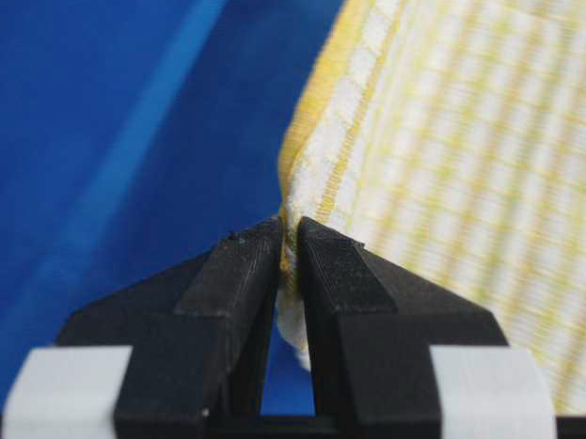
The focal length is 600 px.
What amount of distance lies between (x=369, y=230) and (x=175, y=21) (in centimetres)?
11.6

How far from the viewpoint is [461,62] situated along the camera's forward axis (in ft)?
0.764

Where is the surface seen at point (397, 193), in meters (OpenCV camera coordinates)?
(0.037, -0.009, 0.214)

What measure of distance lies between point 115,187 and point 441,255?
5.42 inches

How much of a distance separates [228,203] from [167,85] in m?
0.054

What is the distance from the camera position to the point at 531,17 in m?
0.242

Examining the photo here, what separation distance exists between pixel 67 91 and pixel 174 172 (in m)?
0.054

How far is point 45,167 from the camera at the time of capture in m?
0.223

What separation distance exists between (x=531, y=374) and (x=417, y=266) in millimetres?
48

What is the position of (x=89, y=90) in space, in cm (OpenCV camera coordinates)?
(-7.9, -5.0, 23.1)

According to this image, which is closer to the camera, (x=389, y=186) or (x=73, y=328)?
(x=73, y=328)

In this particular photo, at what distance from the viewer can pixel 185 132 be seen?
0.748 ft

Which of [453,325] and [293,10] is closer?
[453,325]

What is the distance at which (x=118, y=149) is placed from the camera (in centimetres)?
22.6

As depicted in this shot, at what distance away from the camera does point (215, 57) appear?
23.6 centimetres

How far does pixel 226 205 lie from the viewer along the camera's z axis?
22.2cm

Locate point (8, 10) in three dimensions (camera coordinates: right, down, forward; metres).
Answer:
(-0.114, -0.084, 0.237)

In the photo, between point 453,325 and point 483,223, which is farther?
point 483,223

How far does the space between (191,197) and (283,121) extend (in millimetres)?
46

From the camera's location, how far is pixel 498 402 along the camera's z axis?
3.13 inches

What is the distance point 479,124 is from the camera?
0.225m
